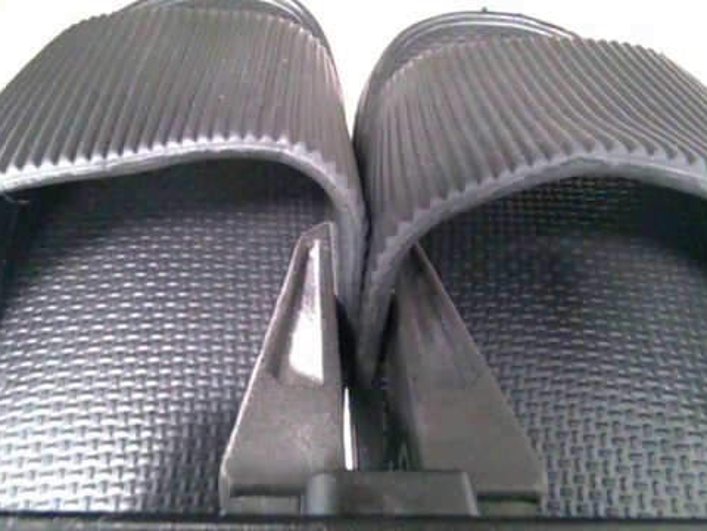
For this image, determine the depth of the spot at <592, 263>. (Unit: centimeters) Its depth is about 13.1cm.
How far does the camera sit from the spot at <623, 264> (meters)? The camera is 0.131m from the spot at <623, 264>.
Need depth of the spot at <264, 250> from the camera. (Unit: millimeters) I'd say 124mm.
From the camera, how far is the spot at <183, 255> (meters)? 0.124m from the camera.
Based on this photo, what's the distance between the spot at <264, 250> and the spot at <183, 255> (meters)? I'd say 0.022m.
